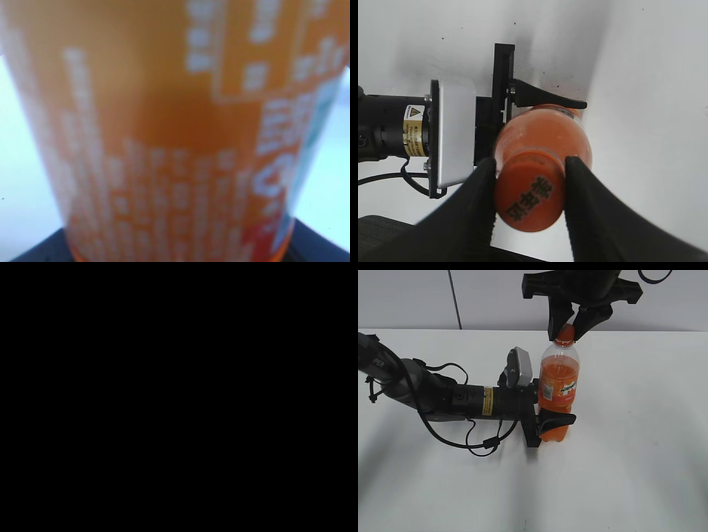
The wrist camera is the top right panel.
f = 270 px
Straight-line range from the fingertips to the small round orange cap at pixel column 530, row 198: 0.7 inches.
